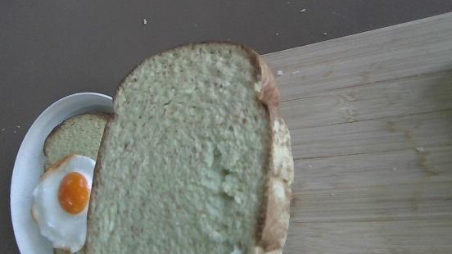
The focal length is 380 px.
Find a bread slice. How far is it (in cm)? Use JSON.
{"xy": [192, 158], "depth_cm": 16.1}
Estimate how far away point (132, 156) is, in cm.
17.6
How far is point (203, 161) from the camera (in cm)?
15.8
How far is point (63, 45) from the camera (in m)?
0.441
